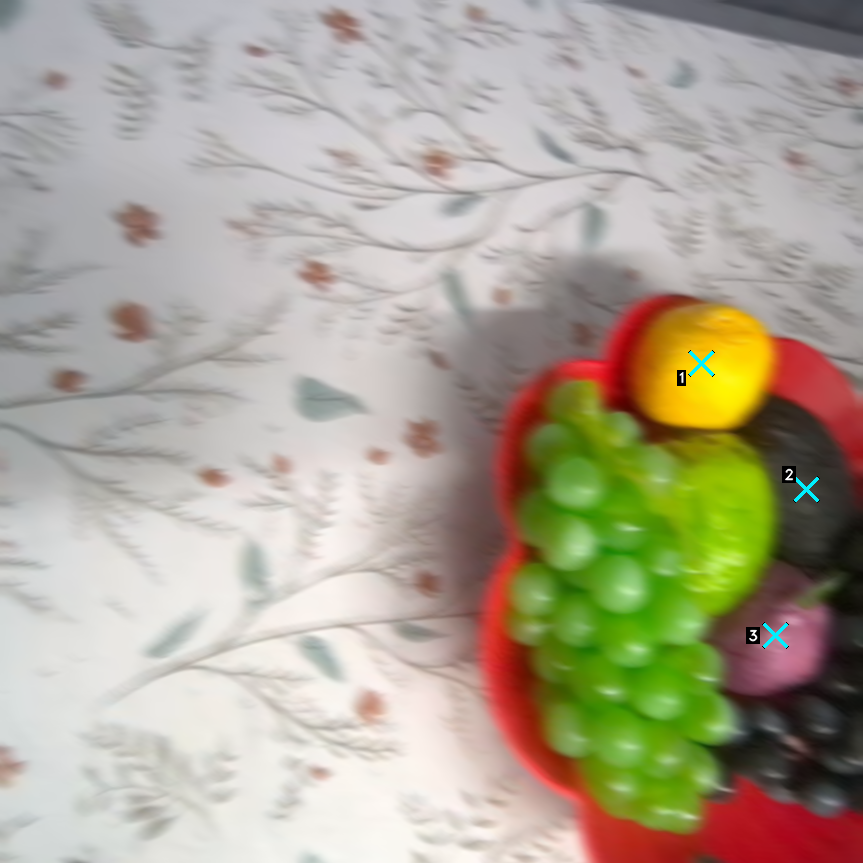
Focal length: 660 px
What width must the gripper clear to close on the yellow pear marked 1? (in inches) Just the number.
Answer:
2.2
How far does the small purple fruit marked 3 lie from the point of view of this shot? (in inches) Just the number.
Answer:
10.7
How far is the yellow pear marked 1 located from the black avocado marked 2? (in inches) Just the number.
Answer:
3.1
